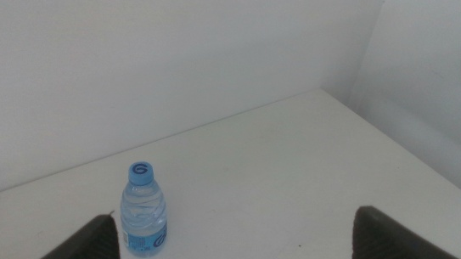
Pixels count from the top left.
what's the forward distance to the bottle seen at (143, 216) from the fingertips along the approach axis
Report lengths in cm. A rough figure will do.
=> 36 centimetres
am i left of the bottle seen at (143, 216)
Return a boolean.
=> false
